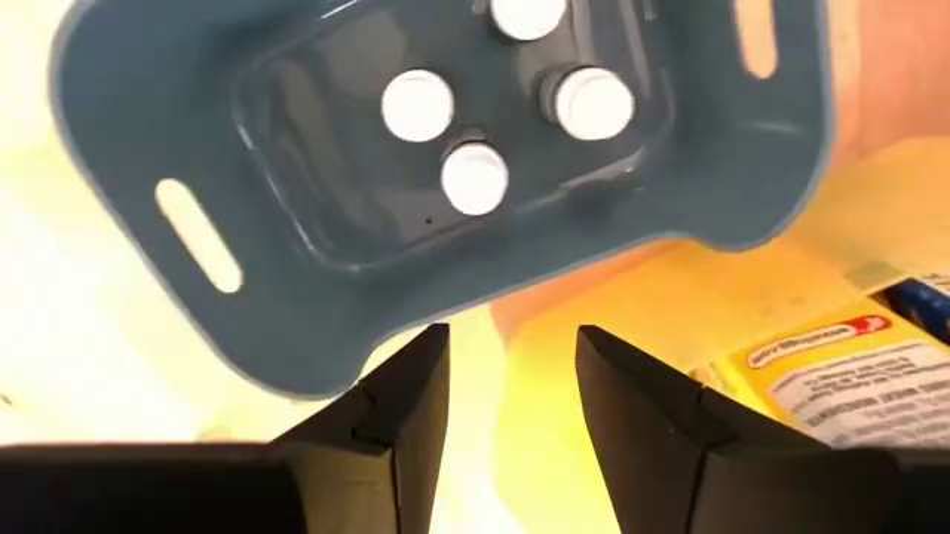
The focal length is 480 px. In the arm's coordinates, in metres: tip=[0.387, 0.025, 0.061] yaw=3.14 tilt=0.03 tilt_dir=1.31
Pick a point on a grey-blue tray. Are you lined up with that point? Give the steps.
Grey-blue tray: at (297, 321)
Spot straight below the gripper: (510, 281)
Error right in the image ≈ -0.065 m
Error up in the image ≈ -0.013 m
Image right, in the arm's axes = (cos(yaw), sin(yaw)) = (cos(3.14), sin(3.14)) = (-1.000, 0.002)
Image up, in the arm's axes = (-sin(yaw), cos(yaw)) = (-0.002, -1.000)
Move = error right × image right + error up × image up = -0.065 × (-1.000, 0.002) + (-0.013) × (-0.002, -1.000) = (0.065, 0.013) m
Goal = tip + move = (0.387, 0.025) + (0.065, 0.013) = (0.452, 0.038) m
Length of the move = √(0.065² + 0.013²) = 0.066 m
Lined up (within 0.02 m)? 0.066 ≥ 0.02, so no
